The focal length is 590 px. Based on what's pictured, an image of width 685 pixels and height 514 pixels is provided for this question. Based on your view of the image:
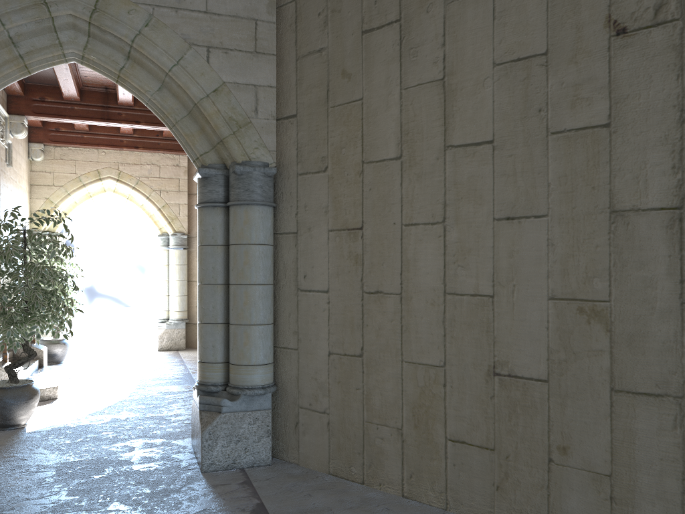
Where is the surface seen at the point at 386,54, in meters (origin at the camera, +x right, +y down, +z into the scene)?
(0.22, -1.17, 3.01)

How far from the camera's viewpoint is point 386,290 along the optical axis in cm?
302

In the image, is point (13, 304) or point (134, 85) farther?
point (13, 304)

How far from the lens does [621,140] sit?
88.9 inches

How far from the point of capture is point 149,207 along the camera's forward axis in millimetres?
8831

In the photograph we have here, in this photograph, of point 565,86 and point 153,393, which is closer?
point 565,86

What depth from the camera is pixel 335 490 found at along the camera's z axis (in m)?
3.05

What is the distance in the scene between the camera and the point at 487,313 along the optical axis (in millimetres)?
2640

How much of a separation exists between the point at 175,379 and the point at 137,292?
4.56 m

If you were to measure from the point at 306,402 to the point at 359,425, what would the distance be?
411 mm

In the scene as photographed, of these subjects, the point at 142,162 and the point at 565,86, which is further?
the point at 142,162

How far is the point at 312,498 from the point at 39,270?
104 inches

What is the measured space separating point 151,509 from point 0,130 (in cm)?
515

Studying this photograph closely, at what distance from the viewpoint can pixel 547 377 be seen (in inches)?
96.8

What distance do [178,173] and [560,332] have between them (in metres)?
7.52

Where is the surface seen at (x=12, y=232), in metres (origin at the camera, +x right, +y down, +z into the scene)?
(-2.39, -0.38, 4.29)

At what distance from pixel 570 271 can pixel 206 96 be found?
2.19 meters

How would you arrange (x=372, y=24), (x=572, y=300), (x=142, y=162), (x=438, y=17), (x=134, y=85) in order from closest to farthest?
1. (x=572, y=300)
2. (x=438, y=17)
3. (x=372, y=24)
4. (x=134, y=85)
5. (x=142, y=162)

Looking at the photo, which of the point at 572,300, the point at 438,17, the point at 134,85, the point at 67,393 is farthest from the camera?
the point at 67,393

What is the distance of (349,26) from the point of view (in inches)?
125

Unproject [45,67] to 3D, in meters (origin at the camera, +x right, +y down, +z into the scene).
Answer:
(-1.64, -1.19, 3.27)

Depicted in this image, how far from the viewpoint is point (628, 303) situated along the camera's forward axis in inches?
88.4

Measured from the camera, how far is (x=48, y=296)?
4.63 meters
